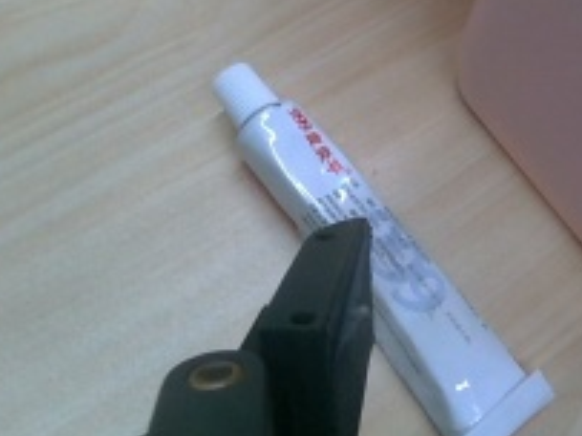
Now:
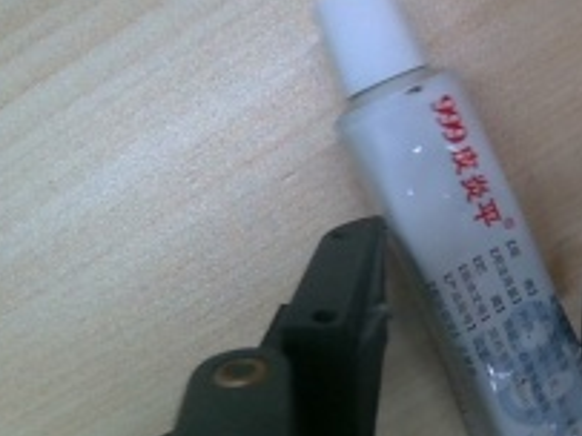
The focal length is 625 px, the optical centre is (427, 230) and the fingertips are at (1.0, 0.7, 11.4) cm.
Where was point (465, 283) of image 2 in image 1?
[331, 203]
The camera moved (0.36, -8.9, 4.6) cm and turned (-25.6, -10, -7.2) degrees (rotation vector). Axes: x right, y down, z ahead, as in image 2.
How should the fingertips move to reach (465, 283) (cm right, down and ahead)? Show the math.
In image 1: (331, 203)
Lens distortion: small
With the camera's turn undone = (331, 203) rotated by (25.6, 10, 7.2) degrees = (461, -108)
Shift in y = -108 - 283 = -391 px
Pixels from centre = -108 - 230 = -338 px
Depth = (focal length · move down - pixels from centre · move ahead) / shift = (625 · (-8.9) - (-338) · 4.6) / (-391) = (-5562.5 - (-1554.8)) / (-391) = -4007.7 / (-391) = 10.2 cm
Right of the camera = (x - centre x) · depth / focal length = (465 - 427) · 10.2 / 625 = 0.6 cm
Down from the camera = (y - centre y) · depth / focal length = (283 - 230) · 10.2 / 625 = 0.9 cm
Offset = (right, down, depth) - fingertips = (0.6, 0.9, 10.2) - (1.0, 0.7, 11.4) = (-0.4, 0.2, -1.2) cm
Between the fingers? yes
